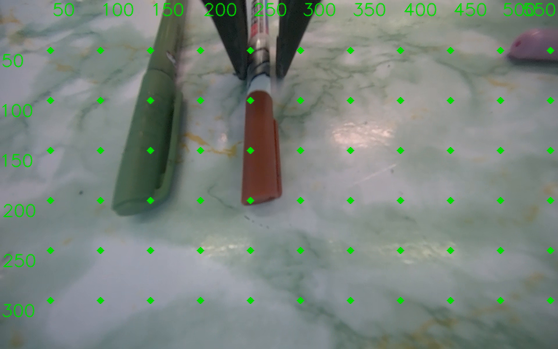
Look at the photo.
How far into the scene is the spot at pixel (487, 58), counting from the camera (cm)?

Estimated at 8.9 centimeters.

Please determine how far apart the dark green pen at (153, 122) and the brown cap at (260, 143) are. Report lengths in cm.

Roughly 4.6 centimeters.

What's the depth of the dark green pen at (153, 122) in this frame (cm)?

About 7.9 centimeters.

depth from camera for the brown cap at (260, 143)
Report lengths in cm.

It's about 6.9 centimeters away.

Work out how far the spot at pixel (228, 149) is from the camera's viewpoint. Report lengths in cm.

Roughly 8.0 centimeters from the viewpoint.

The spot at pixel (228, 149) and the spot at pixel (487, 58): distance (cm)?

Close to 12.5 centimeters.

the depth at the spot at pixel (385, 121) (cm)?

Around 8.0 centimeters.

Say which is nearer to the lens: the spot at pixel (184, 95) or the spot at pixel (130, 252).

The spot at pixel (130, 252), I think.

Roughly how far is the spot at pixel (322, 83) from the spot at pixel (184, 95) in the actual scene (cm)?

It comes to 6.5 centimeters.

